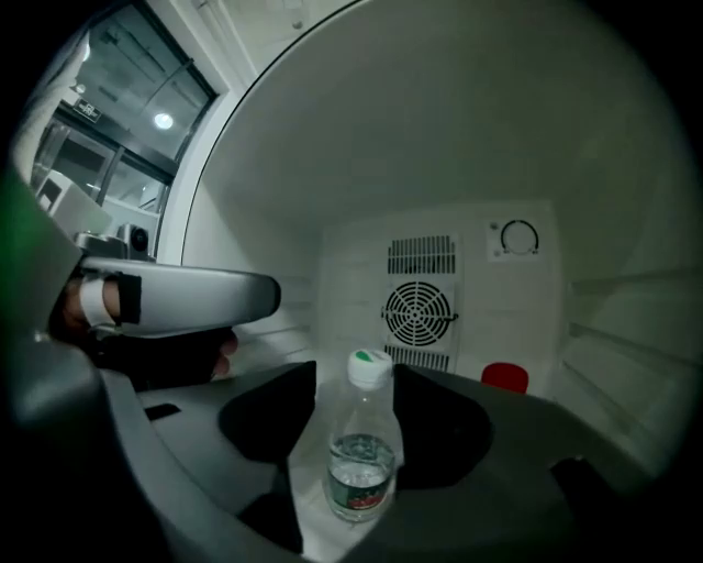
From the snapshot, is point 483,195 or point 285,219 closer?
point 483,195

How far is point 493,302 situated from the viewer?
0.149m

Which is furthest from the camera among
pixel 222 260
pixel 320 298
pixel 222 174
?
pixel 320 298

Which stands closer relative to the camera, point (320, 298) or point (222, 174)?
point (222, 174)

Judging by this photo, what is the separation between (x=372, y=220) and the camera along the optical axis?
240mm

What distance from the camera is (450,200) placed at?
16.8 centimetres

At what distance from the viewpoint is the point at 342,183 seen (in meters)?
0.165

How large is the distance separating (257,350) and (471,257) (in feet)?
0.979

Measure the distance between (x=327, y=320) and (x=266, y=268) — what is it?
13.2cm

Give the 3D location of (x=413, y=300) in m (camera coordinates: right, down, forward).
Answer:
(0.073, 0.022, 0.197)

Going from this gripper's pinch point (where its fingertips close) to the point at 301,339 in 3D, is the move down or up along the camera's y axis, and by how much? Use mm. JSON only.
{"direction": "down", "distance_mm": 43}

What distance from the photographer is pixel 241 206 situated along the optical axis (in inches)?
6.98

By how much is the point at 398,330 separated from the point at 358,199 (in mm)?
176

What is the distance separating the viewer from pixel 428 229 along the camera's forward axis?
0.638ft

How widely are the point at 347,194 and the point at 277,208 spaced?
0.103 m

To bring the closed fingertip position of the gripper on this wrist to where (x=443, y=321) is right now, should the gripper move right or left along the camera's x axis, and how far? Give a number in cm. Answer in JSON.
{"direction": "right", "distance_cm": 11.1}

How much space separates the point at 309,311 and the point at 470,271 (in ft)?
0.814

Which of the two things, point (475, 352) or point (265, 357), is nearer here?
point (475, 352)

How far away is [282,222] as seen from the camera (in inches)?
9.16

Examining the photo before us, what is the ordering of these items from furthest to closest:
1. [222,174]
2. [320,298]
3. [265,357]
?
[320,298] → [265,357] → [222,174]

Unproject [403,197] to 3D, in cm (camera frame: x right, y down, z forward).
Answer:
(6.0, -10.4, 18.3)

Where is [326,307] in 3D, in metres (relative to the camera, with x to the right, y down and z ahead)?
(-0.048, 0.042, 0.282)

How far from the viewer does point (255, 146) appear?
105 millimetres

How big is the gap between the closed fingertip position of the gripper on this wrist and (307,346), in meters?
0.196

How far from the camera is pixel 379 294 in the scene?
229 mm

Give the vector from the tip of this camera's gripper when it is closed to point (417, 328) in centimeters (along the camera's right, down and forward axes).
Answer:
(8.5, 0.3, 8.5)
